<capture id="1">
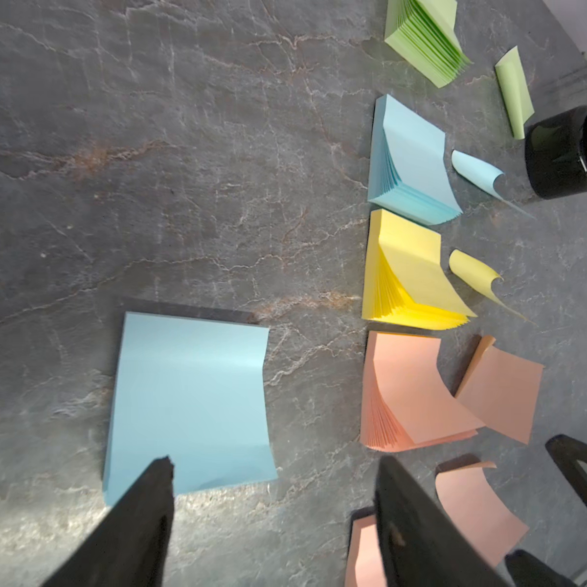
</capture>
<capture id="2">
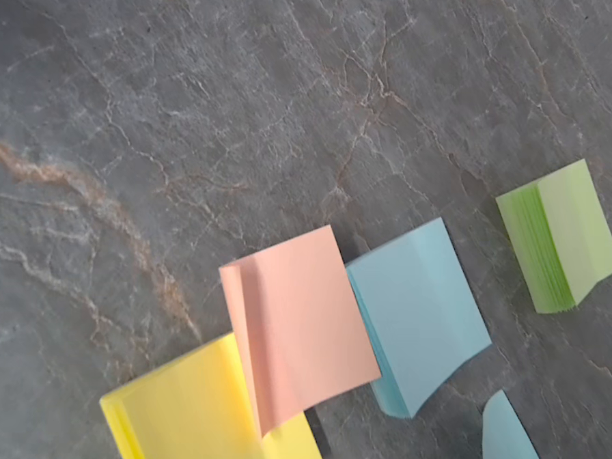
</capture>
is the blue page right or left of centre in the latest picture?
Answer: right
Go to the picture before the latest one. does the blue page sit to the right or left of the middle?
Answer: left
